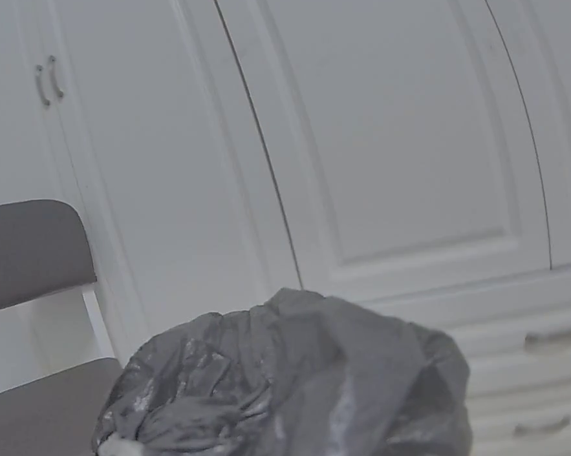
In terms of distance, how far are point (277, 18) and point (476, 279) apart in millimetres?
499

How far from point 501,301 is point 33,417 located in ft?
2.331

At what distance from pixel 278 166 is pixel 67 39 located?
1.782 feet

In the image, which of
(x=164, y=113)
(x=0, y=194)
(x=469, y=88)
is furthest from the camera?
(x=0, y=194)

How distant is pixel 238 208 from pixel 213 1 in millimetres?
364

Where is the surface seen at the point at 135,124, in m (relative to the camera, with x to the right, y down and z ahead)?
(-0.267, -0.204, 0.585)

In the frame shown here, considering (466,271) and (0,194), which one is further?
(0,194)

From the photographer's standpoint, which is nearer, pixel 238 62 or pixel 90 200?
pixel 238 62

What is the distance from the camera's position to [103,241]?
0.628 m

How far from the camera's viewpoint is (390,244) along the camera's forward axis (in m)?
0.524

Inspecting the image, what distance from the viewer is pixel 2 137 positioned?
0.663 metres

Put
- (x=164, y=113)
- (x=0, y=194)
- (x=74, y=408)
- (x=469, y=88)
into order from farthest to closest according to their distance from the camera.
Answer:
(x=0, y=194) > (x=164, y=113) > (x=469, y=88) > (x=74, y=408)

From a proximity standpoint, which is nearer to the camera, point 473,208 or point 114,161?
point 473,208

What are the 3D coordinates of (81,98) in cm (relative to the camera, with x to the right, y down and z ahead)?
(-39.9, -28.8, 60.3)

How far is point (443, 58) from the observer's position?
48.1 cm

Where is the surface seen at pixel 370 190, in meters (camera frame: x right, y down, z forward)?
(0.129, -0.057, 0.523)

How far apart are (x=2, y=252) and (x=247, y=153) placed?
0.501 m

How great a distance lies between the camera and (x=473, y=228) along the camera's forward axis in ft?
1.633

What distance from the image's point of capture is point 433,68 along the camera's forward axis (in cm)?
48.6

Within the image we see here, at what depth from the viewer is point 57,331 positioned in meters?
0.682

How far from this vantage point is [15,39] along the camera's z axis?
625 mm

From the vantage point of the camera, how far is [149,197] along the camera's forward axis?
1.953 ft

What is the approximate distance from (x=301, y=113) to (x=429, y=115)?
0.188 meters
